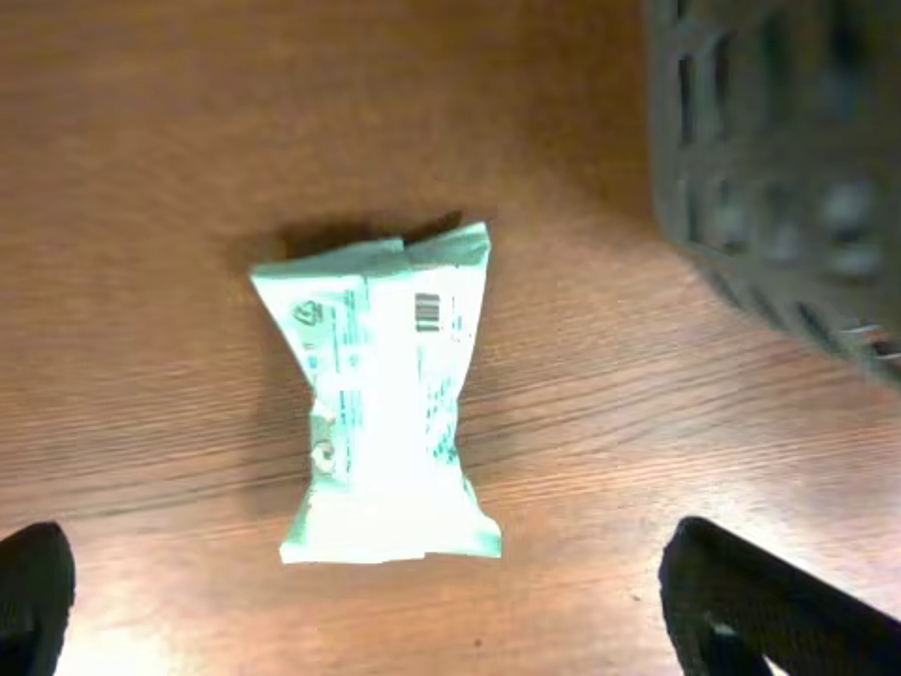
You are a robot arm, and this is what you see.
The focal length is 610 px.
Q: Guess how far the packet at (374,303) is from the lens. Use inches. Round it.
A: 8
